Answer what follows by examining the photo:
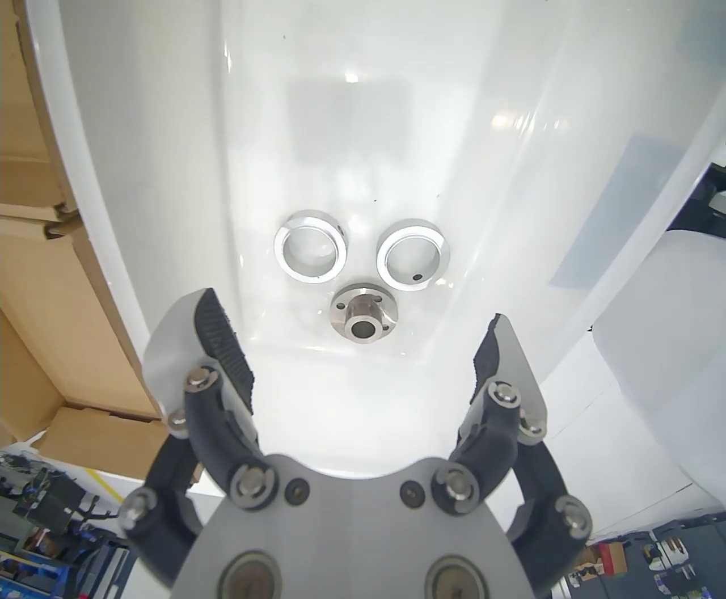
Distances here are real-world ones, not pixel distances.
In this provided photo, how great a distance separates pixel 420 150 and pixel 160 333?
6.30 inches

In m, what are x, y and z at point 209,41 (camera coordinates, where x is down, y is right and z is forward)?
(-0.135, -0.074, 0.129)

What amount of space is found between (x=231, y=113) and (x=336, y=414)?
0.977 ft

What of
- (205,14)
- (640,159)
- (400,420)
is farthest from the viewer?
(400,420)

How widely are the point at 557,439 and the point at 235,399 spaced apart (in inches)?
81.39

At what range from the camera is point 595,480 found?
194.1 centimetres

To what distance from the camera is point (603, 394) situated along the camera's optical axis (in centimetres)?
125.5

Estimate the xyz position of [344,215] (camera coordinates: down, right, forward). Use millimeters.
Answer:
(-59, -6, 181)

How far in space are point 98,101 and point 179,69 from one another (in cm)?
4.4

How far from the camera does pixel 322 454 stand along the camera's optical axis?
38.2 centimetres

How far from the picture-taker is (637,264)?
19.9 centimetres

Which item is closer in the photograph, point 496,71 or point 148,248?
point 496,71

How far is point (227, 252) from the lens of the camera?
19.9 centimetres

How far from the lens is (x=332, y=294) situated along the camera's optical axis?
0.219 meters

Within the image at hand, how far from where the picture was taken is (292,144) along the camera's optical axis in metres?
0.157

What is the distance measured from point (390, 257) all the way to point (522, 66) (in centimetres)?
12.8

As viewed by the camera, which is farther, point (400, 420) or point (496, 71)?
point (400, 420)

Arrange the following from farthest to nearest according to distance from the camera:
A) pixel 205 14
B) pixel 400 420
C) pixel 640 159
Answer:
pixel 400 420
pixel 640 159
pixel 205 14

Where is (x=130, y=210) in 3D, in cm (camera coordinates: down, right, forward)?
(-5.7, -13.7, 16.0)

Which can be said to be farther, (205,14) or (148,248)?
(148,248)

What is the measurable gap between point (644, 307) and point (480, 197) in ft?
0.666

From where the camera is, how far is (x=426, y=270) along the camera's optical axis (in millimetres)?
198

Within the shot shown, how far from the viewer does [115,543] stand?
3.005 m
